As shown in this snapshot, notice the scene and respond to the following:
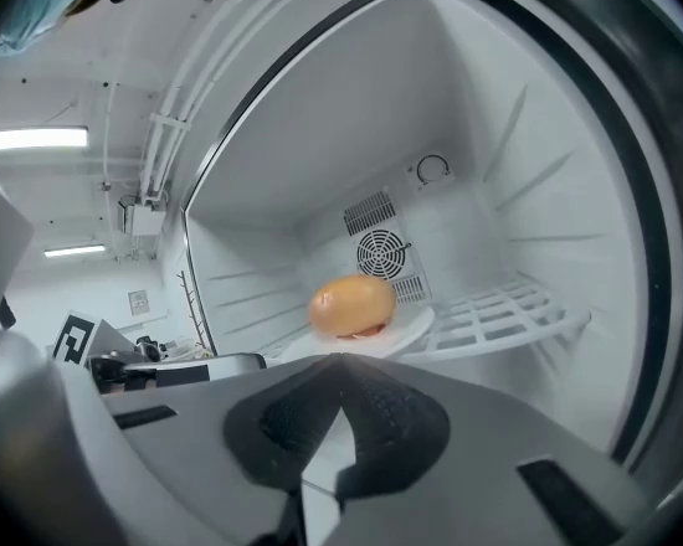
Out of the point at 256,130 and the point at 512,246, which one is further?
the point at 512,246

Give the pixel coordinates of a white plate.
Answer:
(407, 326)

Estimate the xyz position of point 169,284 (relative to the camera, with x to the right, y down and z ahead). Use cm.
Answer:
(-275.9, 22.8, 241.4)

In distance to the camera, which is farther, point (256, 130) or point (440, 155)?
point (440, 155)

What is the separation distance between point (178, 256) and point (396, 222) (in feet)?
9.416

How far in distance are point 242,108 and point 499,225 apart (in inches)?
12.19

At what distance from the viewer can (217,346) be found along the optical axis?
0.730 ft

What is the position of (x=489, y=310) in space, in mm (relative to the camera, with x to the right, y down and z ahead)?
(129, 35, 138)

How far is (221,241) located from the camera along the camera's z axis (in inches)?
10.44

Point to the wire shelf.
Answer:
(512, 310)

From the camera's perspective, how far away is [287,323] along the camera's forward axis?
12.82 inches

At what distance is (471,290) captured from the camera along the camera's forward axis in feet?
0.770

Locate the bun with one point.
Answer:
(353, 305)

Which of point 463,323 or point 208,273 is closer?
point 463,323

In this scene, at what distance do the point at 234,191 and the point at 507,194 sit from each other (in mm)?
321

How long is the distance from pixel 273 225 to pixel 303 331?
215 mm

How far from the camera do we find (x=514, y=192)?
121 mm

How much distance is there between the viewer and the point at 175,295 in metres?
2.257

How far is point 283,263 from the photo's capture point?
0.356 metres

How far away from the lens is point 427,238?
0.256 metres
